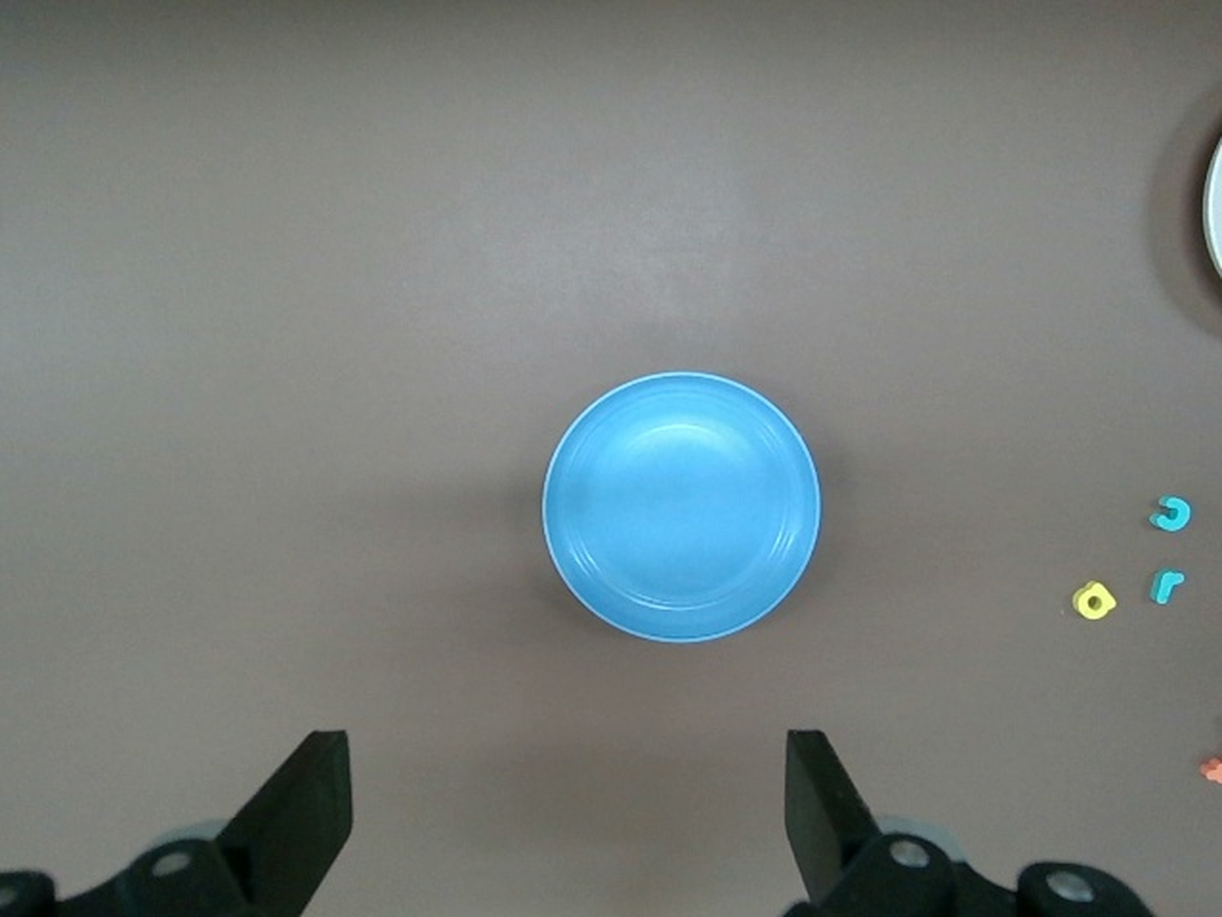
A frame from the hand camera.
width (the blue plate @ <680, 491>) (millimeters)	197
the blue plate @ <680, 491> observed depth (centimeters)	55
